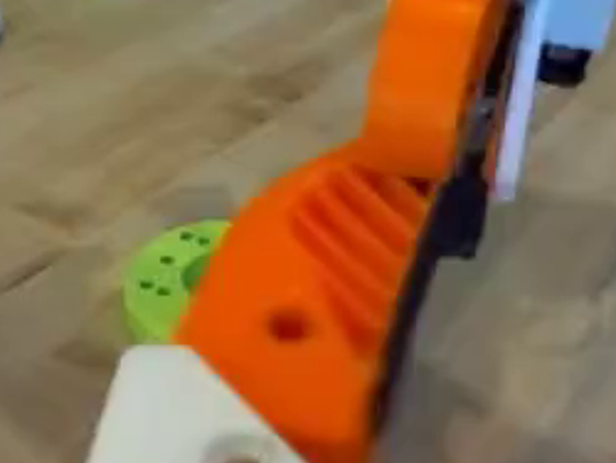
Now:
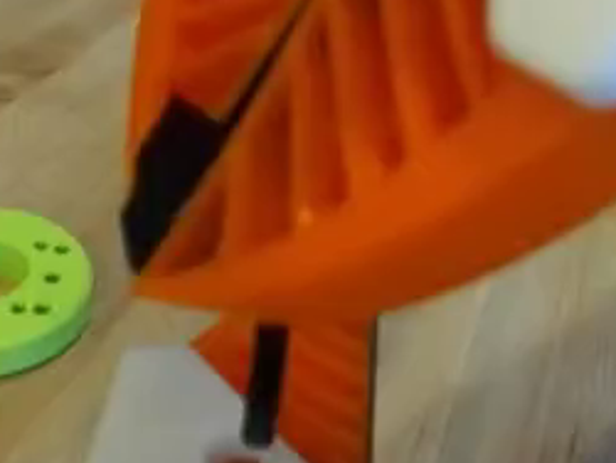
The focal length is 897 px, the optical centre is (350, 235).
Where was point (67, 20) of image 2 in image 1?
[319, 50]
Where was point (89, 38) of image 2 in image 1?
[338, 66]
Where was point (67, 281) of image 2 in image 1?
hidden
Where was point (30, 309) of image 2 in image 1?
hidden
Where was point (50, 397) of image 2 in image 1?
hidden
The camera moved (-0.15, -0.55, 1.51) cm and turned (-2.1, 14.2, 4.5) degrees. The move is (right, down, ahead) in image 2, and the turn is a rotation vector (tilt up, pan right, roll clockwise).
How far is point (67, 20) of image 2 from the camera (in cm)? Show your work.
Same point in image 1: (319, 50)
Lens distortion: small
With the camera's turn undone = (319, 50) rotated by (2.1, -14.2, -4.5) degrees = (72, 19)
Disparity in x = 72 - 67 = 5 px, too small to triangulate
Estimated depth ≈ 58.9 cm
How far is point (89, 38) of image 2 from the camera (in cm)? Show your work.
Same point in image 1: (338, 66)
Lens distortion: small
With the camera's turn undone = (338, 66) rotated by (2.1, -14.2, -4.5) degrees = (94, 35)
Disparity in x = 94 - 89 = 5 px, too small to triangulate
Estimated depth ≈ 57.7 cm
